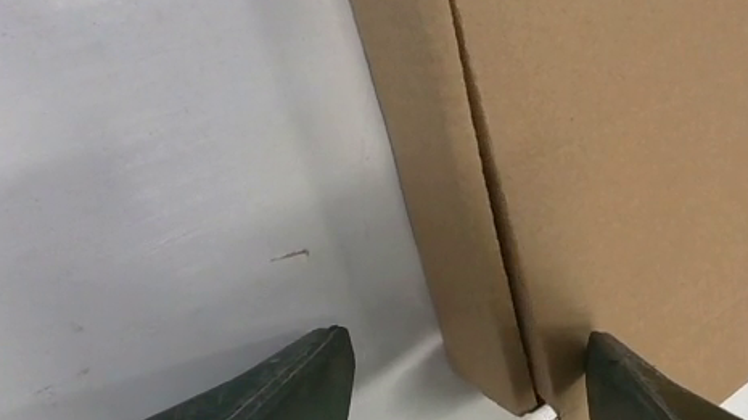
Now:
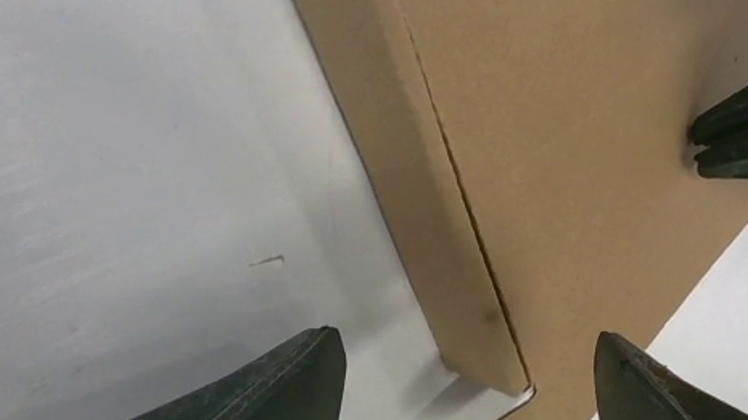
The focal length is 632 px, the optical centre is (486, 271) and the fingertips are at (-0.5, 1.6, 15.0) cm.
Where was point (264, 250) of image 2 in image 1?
[286, 245]
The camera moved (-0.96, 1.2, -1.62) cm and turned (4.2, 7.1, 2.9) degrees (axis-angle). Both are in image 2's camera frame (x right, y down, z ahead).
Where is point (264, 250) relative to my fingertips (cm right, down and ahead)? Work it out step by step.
In image 1: (286, 245)
Lens distortion: small
Without the rotation = (286, 245) rotated by (-4.2, -7.1, -2.9) degrees = (196, 304)
Shift in x = 196 - 264 = -68 px
Pixels from centre = 196 - 486 = -290 px
Depth = (focal length * move right - pixels from centre * move ahead) / shift = (632 * (-0.96) - (-290) * (-1.62)) / (-68) = (-606.72 - 469.8) / (-68) = -1076.52 / (-68) = 15.8 cm
Right of the camera = (x - centre x) * depth / focal length = (264 - 486) * 15.8 / 632 = -5.6 cm
Down from the camera = (y - centre y) * depth / focal length = (250 - 271) * 15.8 / 632 = -0.5 cm
Offset = (right, down, depth) - fingertips = (-5.6, -0.5, 15.8) - (-0.5, 1.6, 15.0) = (-5.1, -2.1, 0.8) cm
Between the fingers? no
